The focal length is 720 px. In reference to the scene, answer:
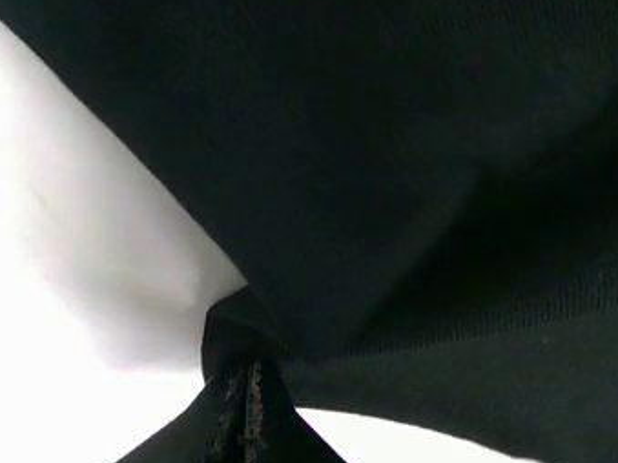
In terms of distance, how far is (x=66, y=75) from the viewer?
0.09 metres

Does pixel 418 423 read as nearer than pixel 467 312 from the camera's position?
No

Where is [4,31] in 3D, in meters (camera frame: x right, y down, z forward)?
(-0.036, -0.024, 0.085)

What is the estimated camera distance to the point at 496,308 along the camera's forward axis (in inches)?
5.85

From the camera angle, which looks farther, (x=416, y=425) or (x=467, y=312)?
(x=416, y=425)

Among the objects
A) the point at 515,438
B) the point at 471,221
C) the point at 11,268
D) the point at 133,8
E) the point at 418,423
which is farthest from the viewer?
the point at 515,438

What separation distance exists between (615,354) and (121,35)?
0.511 ft

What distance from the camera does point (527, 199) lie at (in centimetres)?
13.8

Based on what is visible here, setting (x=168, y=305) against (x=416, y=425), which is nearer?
(x=168, y=305)

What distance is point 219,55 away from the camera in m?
0.10

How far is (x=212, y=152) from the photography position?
0.11 m

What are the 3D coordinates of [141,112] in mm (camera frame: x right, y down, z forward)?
(-24, -17, 101)

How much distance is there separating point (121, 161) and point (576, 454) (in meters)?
0.19

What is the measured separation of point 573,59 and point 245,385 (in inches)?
2.91

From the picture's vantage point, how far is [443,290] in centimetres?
14.6

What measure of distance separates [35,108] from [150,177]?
2.0 centimetres

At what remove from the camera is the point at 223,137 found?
0.11 metres

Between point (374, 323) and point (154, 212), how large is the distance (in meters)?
0.06

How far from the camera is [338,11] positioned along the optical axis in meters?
0.10

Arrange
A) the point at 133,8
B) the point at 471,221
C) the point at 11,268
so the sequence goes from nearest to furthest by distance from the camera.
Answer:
the point at 133,8, the point at 11,268, the point at 471,221

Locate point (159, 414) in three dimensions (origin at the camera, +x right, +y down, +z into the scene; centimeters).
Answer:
(-3.4, 4.1, 15.7)

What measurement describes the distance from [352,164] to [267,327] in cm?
3.9

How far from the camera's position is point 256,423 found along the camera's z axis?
0.10 metres
